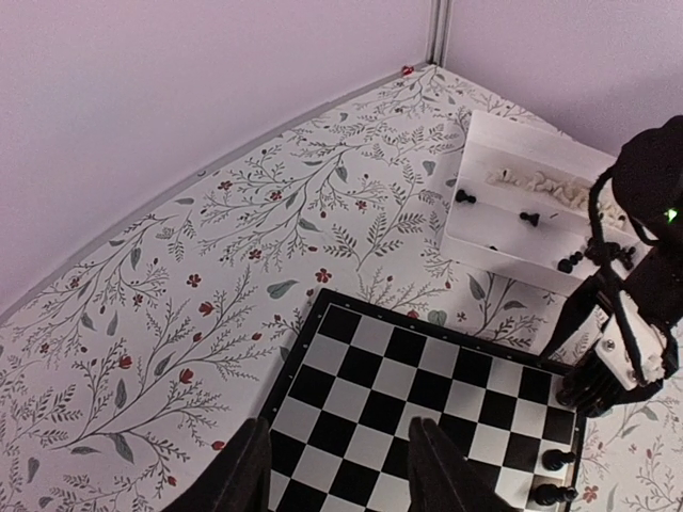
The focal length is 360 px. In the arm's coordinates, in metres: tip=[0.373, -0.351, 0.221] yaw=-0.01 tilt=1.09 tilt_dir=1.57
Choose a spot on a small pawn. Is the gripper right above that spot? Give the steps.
Small pawn: at (553, 459)
Spot straight below the gripper: (343, 467)
Offset right in the picture ~ 0.179 m
Offset up in the picture ~ -0.013 m (measured in the arm's xy plane; from this camera angle, the point appears above the landing spot)
Picture right, in the arm's axes = (cos(yaw), sin(yaw)) = (cos(-0.01), sin(-0.01)) = (1.000, -0.010)
Picture up, in the arm's axes = (-sin(yaw), cos(yaw)) = (0.010, 1.000)
Move = offset right * picture right + offset up * picture up = 0.179 * (1.000, -0.010) + (-0.013) * (0.010, 1.000) = (0.179, -0.015) m
Target = tip + move = (0.373, -0.351) + (0.179, -0.015) = (0.552, -0.366) m
Distance to move = sqrt(0.179**2 + (-0.015)**2) = 0.180 m
Lined up (within 0.02 m)? 0.180 >= 0.02, so no
